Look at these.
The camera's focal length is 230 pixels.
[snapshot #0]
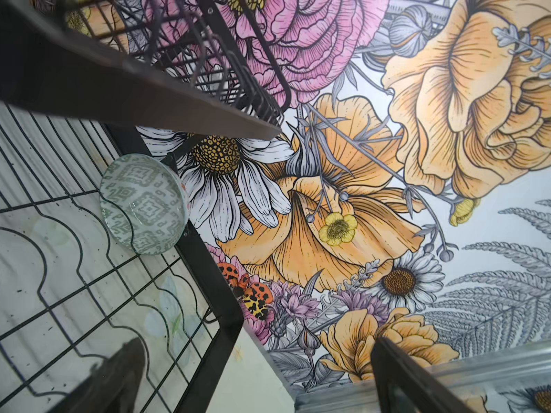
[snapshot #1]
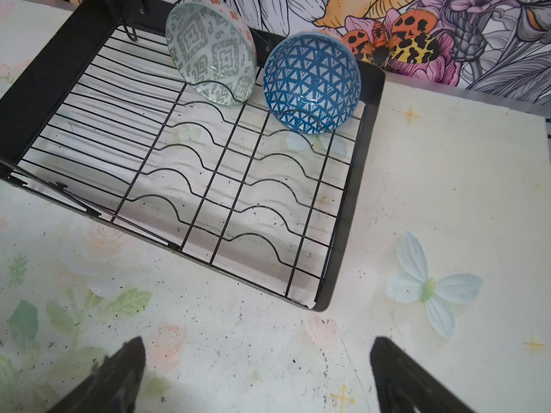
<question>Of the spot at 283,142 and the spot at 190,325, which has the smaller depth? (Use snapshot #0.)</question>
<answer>the spot at 190,325</answer>
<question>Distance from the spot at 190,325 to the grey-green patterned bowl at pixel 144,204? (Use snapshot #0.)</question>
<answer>17.4 cm</answer>
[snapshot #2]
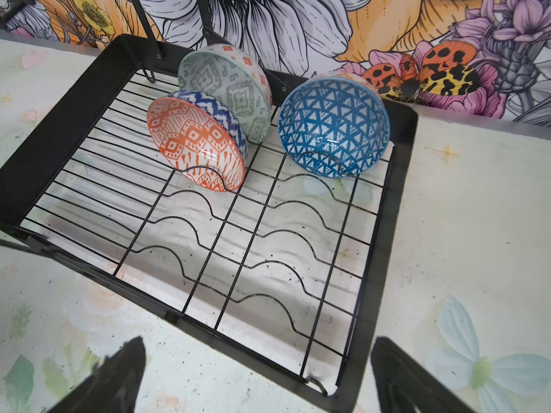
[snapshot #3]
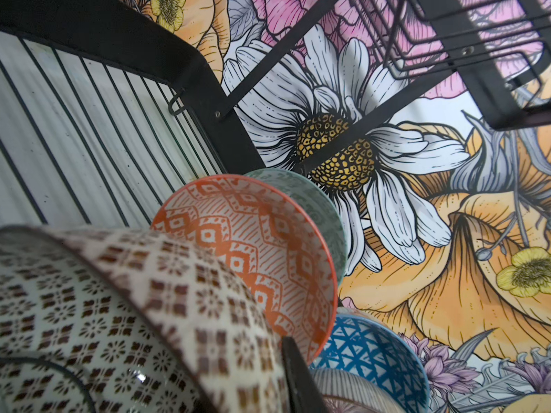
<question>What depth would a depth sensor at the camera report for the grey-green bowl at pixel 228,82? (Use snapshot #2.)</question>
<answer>30.4 cm</answer>
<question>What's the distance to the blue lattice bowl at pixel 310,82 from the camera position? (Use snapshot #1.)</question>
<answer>31.9 cm</answer>
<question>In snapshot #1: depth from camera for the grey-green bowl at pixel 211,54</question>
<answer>33.2 cm</answer>
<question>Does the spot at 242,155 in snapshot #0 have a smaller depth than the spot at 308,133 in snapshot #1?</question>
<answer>no</answer>
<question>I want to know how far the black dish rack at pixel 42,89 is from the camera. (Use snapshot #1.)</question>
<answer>27.9 cm</answer>
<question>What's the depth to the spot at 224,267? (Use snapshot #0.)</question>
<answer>46.5 cm</answer>
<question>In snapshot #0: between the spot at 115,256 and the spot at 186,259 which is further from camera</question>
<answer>the spot at 186,259</answer>
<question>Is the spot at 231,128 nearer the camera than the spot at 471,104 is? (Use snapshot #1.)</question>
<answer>yes</answer>
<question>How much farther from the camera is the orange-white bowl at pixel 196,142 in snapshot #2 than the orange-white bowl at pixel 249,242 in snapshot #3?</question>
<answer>12.1 cm</answer>
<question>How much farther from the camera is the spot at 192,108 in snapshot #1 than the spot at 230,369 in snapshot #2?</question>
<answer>9.2 cm</answer>
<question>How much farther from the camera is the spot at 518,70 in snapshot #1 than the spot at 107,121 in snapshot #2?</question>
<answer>6.1 cm</answer>
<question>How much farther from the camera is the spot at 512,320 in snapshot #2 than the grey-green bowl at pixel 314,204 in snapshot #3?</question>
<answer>7.6 cm</answer>
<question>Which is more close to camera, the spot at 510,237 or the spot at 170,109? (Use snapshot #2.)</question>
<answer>the spot at 170,109</answer>
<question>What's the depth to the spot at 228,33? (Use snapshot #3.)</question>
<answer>30.2 cm</answer>
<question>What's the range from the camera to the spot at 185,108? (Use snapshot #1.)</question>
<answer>31.8 cm</answer>
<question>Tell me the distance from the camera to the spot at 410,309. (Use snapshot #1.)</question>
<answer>27.8 cm</answer>
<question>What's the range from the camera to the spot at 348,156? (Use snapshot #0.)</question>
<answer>37.4 cm</answer>
